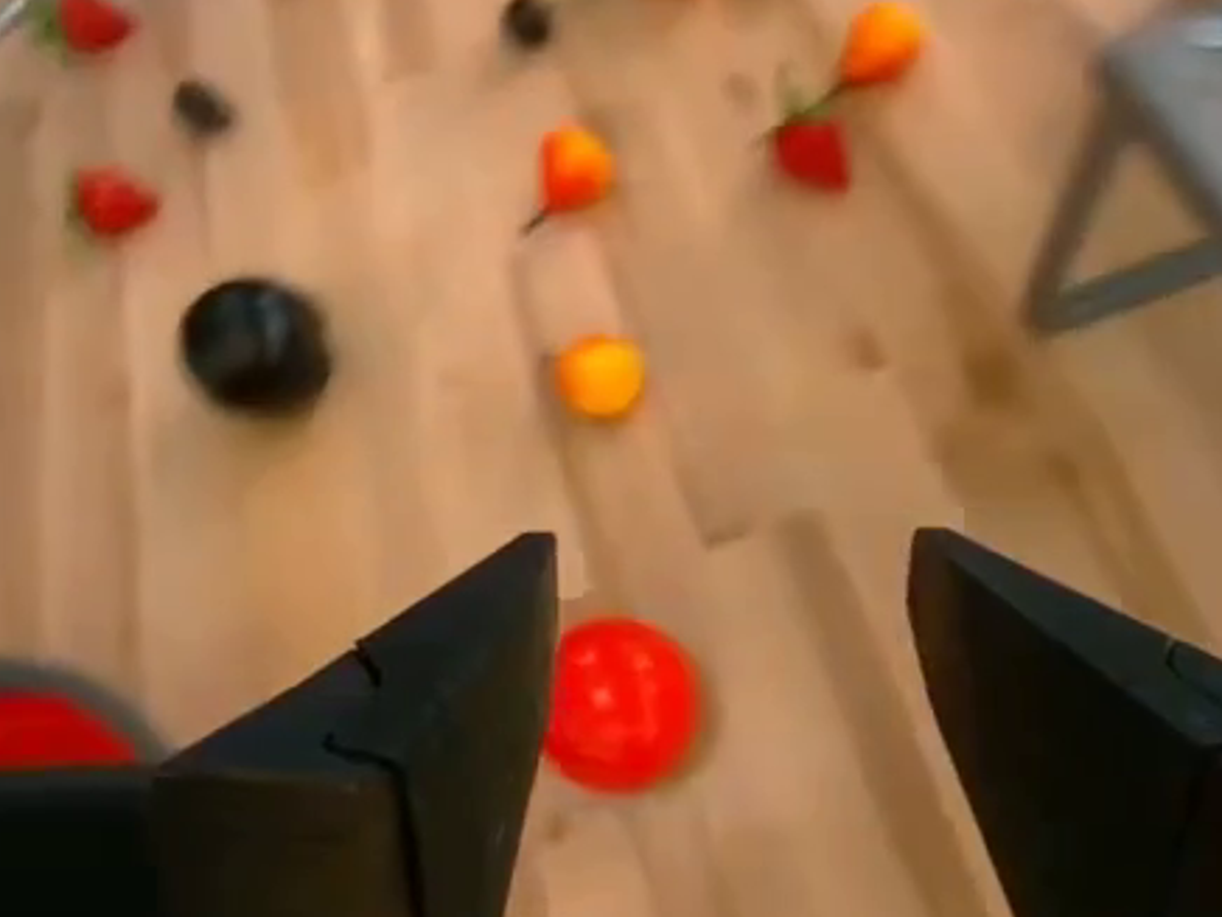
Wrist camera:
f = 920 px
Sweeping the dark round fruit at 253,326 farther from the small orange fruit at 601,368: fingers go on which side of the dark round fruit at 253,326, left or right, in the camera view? right
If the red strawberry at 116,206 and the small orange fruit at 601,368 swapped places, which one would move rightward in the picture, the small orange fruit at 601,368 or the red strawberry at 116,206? the red strawberry
